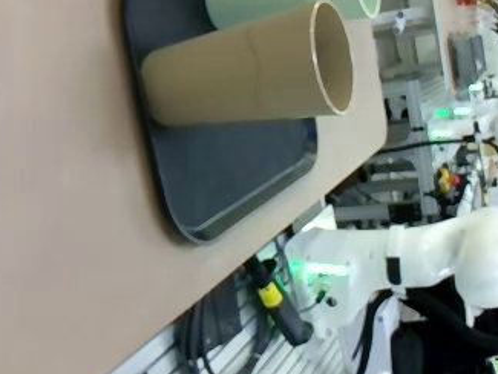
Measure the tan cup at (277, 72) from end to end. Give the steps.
Real size ≈ 16.5 cm
Edge pixels: (151, 109), (349, 52)
Size in pixels = sqrt((349 - 151)^2 + (109 - 52)^2) = 206 px
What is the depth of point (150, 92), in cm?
42.9
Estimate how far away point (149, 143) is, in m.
0.44
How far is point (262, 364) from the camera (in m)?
0.87
